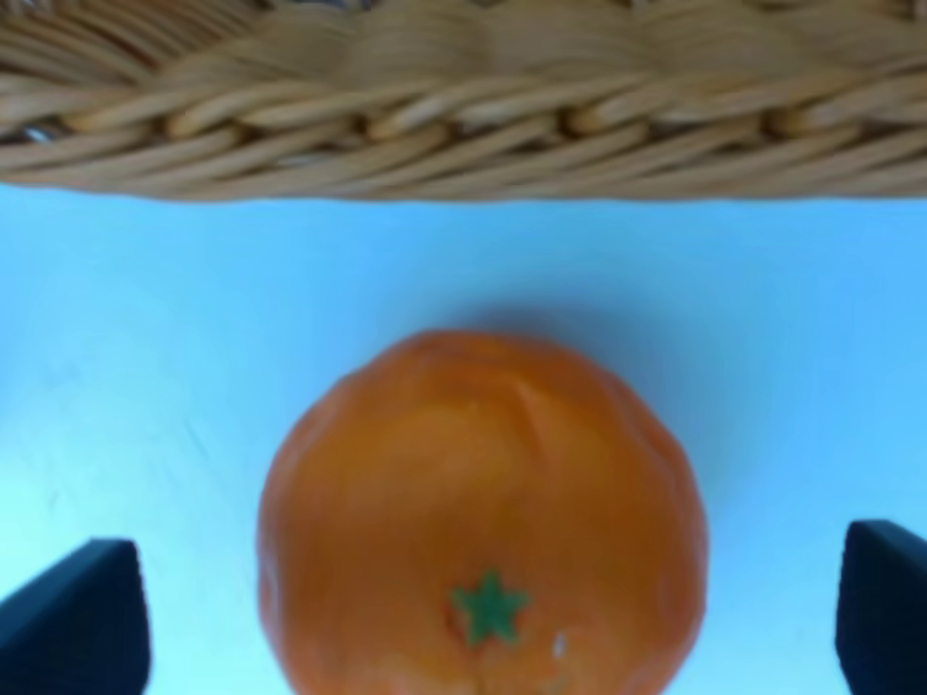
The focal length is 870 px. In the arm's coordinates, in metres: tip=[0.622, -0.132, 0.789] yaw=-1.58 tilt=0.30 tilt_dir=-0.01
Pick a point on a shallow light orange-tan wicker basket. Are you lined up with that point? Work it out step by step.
Shallow light orange-tan wicker basket: pixel (191, 100)
Spot straight below the gripper: (494, 577)
Offset right in the image ≈ -0.037 m
Offset up in the image ≈ 0.063 m
Image right, in the arm's axes = (cos(yaw), sin(yaw)) = (cos(-1.58), sin(-1.58)) = (-0.009, -1.000)
Image up, in the arm's axes = (-sin(yaw), cos(yaw)) = (1.000, -0.009)
Move = offset right × image right + offset up × image up = -0.037 × (-0.009, -1.000) + 0.063 × (1.000, -0.009) = (0.063, 0.036) m
New position = tip + move = (0.622, -0.132) + (0.063, 0.036) = (0.685, -0.096) m
Distance to move = √(0.063² + 0.036²) = 0.073 m
Lined up (within 0.02 m)? 0.073 ≥ 0.02, so no
